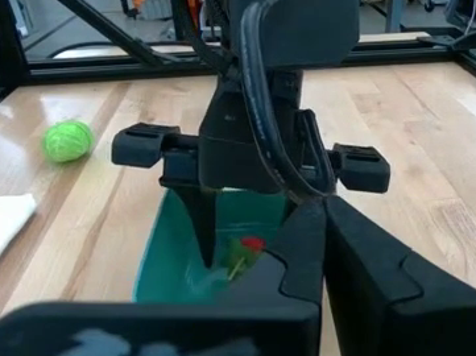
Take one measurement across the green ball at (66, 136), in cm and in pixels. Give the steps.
Real span ≈ 4.2 cm
Opposite edges: (63, 123), (72, 160)
Span in pixels = √((72 − 63)² + (160 − 123)²) = 38 px
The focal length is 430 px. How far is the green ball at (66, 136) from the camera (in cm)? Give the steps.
Depth = focal length × real span / span in pixels = 430 × 4.2 / 38 = 47.5 cm
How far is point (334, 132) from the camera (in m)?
0.53
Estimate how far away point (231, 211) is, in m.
0.35
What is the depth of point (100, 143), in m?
0.52
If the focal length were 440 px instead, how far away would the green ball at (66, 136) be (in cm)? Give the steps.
Depth = focal length × real span / span in pixels = 440 × 4.2 / 38 = 48.6 cm
